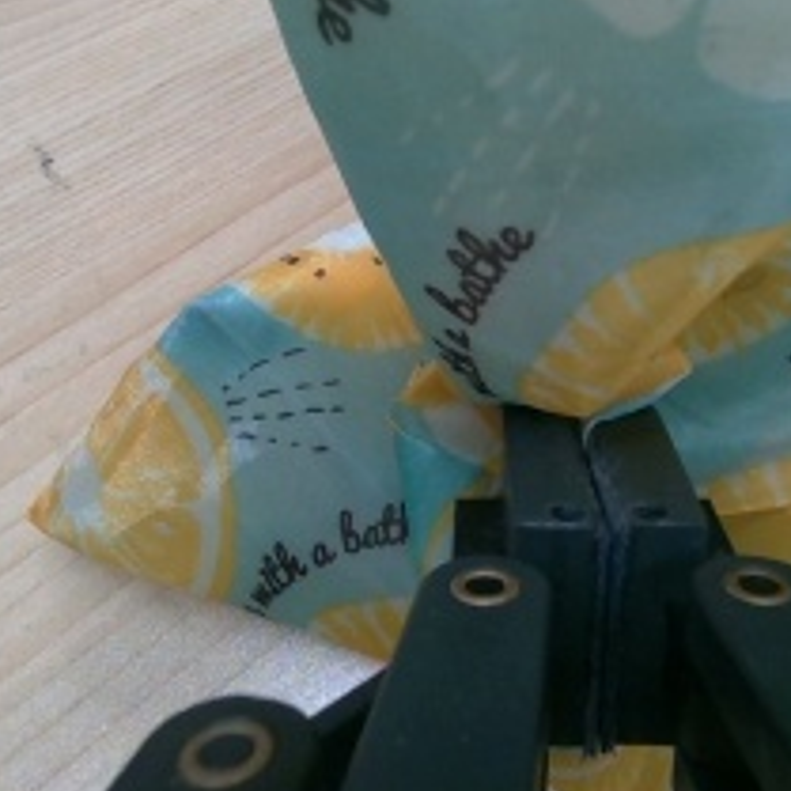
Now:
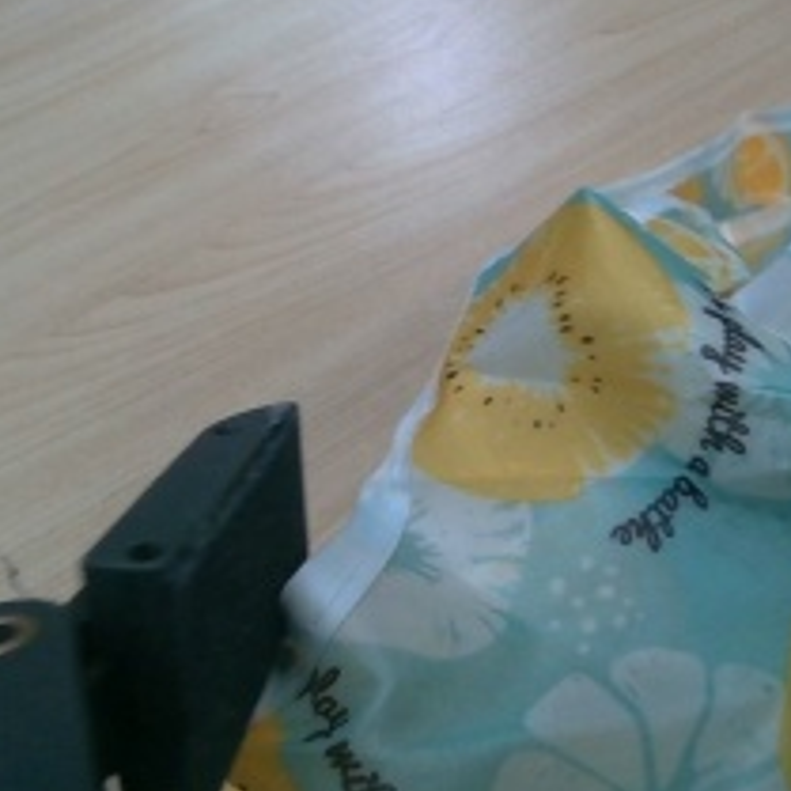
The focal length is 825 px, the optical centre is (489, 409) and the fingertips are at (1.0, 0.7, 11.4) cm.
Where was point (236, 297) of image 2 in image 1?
out of view
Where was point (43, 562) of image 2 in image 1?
[80, 150]
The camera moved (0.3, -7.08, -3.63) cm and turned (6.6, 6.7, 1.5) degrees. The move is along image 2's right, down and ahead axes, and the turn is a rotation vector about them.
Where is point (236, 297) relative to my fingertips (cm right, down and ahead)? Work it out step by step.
Same point in image 1: out of view, so can't triangulate
Depth ≈ 24.8 cm
Right of the camera = (x − centre x) × depth / focal length = (236 − 489) × 24.8 / 825 = -7.6 cm
Down from the camera = (y − centre y) × depth / focal length = (297 − 409) × 24.8 / 825 = -3.4 cm
From the fingertips = (right, down, depth) − fingertips = (-7.6, -3.4, 24.8) − (1.0, 0.7, 11.4) = (-8.6, -4.1, 13.4) cm
Is that point where the fingertips would close? no
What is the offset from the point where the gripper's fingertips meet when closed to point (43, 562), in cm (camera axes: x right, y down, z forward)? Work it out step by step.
Same point in image 1: (80, 150)
Lens distortion: small
Without the rotation = (80, 150) rotated by (-6.6, -6.7, -1.5) degrees = (-40, 250)
Shift in y = 250 − 562 = -312 px
Pixels from centre = 250 − 409 = -159 px
Depth = (focal length × move down − pixels from centre × move ahead) / shift = (825 × (-7.08) − (-159) × (-3.63)) / (-312) = (-5841 − 577.17) / (-312) = -6418.17 / (-312) = 20.6 cm
Right of the camera = (x − centre x) × depth / focal length = (43 − 489) × 20.6 / 825 = -11.1 cm
Down from the camera = (y − centre y) × depth / focal length = (562 − 409) × 20.6 / 825 = 3.8 cm
From the fingertips = (right, down, depth) − fingertips = (-11.1, 3.8, 20.6) − (1.0, 0.7, 11.4) = (-12.1, 3.1, 9.2) cm
Is that point where the fingertips would close? no
